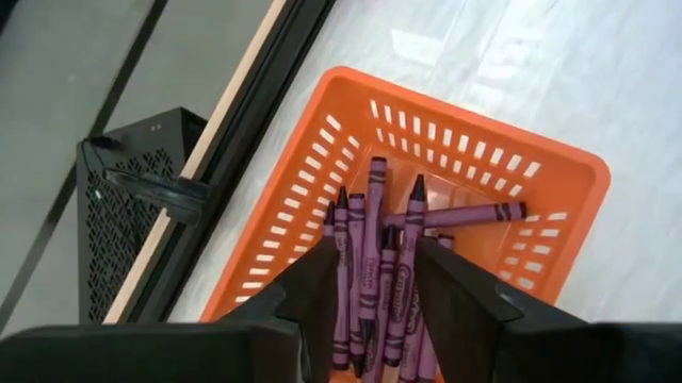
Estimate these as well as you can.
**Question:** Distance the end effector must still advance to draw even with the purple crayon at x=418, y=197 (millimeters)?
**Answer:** 62 millimeters

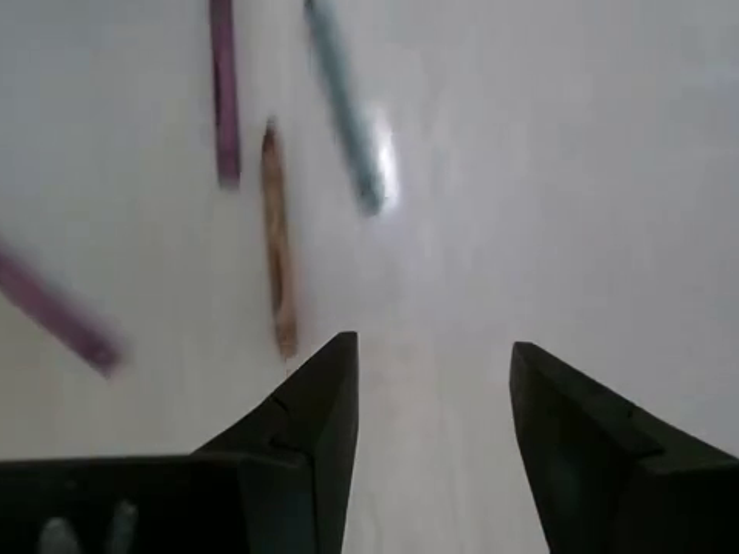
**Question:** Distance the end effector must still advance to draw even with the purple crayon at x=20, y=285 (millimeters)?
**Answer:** 78 millimeters

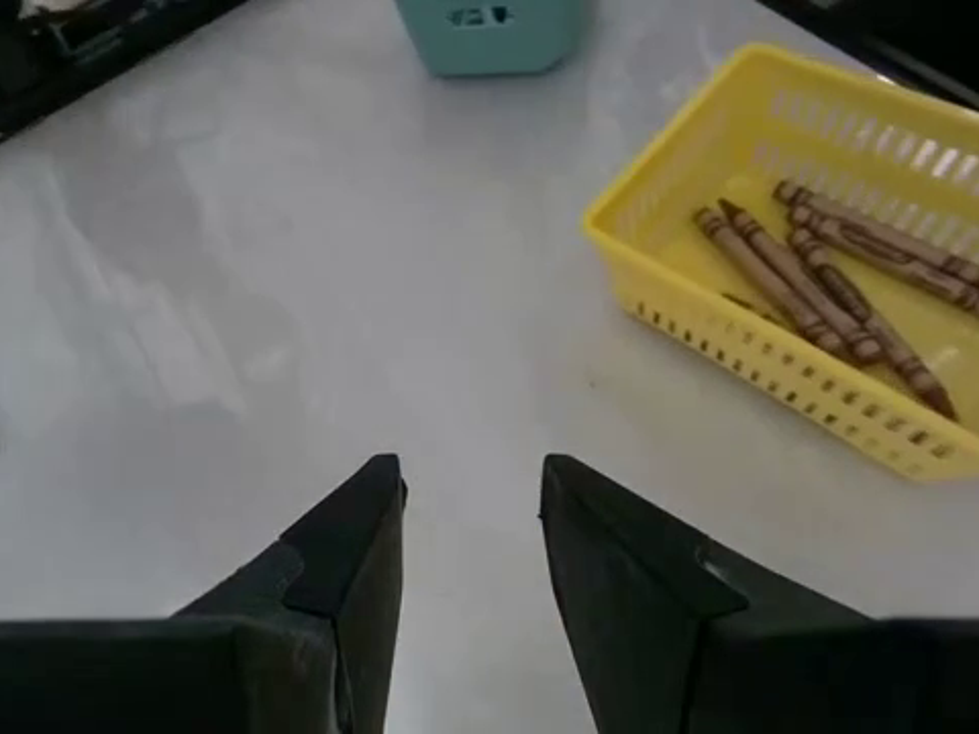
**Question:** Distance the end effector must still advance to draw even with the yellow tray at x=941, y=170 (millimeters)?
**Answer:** 151 millimeters

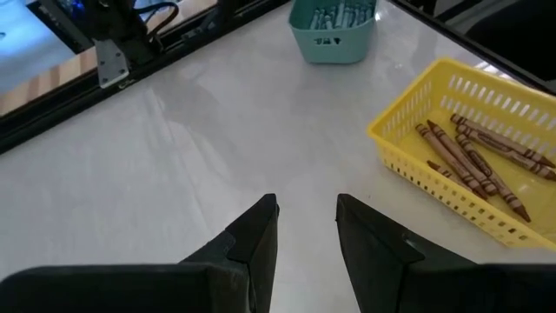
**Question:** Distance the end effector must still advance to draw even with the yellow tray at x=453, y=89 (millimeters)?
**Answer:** 184 millimeters

